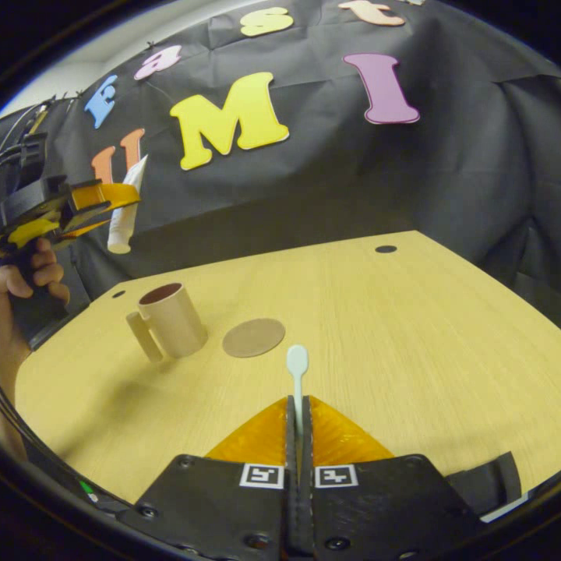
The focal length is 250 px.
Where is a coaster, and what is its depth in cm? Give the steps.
Location: (253, 337)
Edges: (222, 348), (285, 327)
Apparent span = sqrt((285 - 222)^2 + (348 - 327)^2) = 66 px
Real span ≈ 8.5 cm
Distance = focal length * real span / apparent span = 250 * 8.5 / 66 = 32.2 cm
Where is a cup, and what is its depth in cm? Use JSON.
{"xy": [173, 318], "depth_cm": 27.0}
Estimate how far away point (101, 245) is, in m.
0.761
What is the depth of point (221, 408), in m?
0.200
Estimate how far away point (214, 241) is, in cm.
69.3
